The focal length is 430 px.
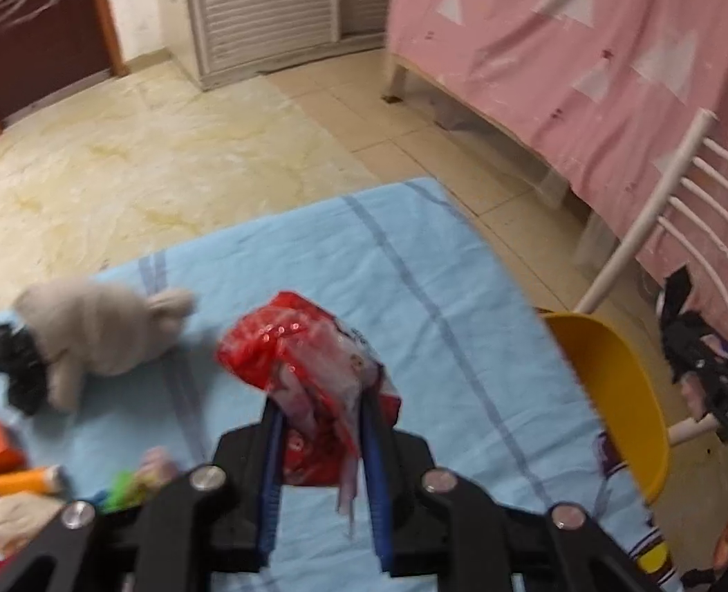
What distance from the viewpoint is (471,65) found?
4.403 feet

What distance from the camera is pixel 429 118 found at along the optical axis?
176.9cm

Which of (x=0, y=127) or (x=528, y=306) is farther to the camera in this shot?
(x=0, y=127)

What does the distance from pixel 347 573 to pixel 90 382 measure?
194mm

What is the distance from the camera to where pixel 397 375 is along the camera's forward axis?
0.256 meters

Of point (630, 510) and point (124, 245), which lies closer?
point (630, 510)

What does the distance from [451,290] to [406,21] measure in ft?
5.243

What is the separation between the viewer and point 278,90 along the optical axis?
182.5 cm

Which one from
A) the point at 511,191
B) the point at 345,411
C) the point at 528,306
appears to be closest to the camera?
the point at 345,411

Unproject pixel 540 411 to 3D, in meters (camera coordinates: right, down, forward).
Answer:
(0.113, 0.073, 0.248)

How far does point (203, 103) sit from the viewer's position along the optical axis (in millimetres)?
1740

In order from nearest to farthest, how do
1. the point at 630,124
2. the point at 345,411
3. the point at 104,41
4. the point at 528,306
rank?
the point at 345,411
the point at 528,306
the point at 630,124
the point at 104,41

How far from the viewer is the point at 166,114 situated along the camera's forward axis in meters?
1.686

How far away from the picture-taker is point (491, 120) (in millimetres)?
1407

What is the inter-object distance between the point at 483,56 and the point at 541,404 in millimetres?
1408

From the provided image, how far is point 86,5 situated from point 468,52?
1960 mm

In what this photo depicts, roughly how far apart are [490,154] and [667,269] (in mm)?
815

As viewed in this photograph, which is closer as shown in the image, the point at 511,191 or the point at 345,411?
the point at 345,411

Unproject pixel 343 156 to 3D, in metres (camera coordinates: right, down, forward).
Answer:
(-0.072, -0.529, 1.560)

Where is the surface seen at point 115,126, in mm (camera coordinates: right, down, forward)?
(-1137, -804, 1629)

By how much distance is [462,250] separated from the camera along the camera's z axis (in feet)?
1.035

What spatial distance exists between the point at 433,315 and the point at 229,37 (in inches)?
77.61

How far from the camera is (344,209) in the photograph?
32.8cm
